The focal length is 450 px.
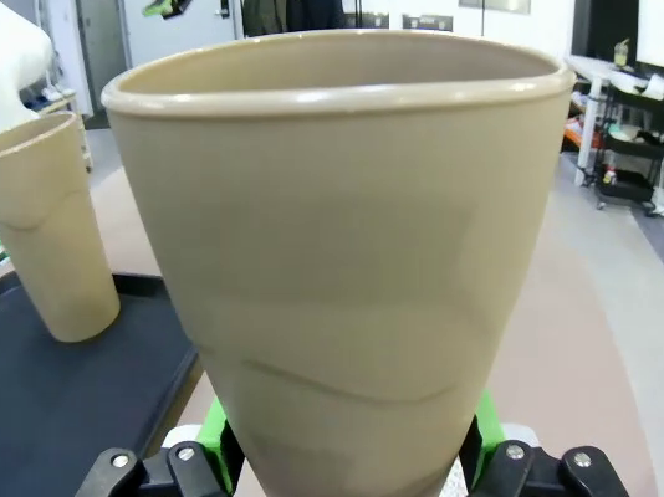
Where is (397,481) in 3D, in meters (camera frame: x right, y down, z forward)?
(0.016, 0.058, 0.102)

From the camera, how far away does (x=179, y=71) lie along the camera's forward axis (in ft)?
0.30

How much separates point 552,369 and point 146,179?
0.906 ft

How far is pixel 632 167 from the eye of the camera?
2.25m

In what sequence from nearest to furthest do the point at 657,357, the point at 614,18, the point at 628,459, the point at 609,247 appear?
the point at 628,459 < the point at 657,357 < the point at 609,247 < the point at 614,18

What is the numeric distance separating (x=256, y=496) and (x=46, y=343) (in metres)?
0.22

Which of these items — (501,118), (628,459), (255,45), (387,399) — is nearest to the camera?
(501,118)

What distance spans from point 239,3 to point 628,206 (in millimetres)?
3426

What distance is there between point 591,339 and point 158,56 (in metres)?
4.33

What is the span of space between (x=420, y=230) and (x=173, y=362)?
0.27 meters

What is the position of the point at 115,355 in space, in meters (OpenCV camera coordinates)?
(-0.156, 0.076, 0.290)

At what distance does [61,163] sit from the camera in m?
0.24

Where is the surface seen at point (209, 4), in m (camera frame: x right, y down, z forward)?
(-1.094, -2.176, 3.497)

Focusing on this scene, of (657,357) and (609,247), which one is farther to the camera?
(609,247)

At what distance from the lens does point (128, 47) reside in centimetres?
369.1

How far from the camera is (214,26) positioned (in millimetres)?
3602

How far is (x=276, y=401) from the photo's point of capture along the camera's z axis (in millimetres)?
82

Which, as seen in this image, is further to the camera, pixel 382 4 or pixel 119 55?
pixel 119 55

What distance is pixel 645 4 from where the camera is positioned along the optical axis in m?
1.73

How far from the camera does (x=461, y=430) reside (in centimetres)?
10.3

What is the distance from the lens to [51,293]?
0.887ft

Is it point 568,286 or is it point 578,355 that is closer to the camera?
point 578,355

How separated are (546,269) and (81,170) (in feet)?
1.21
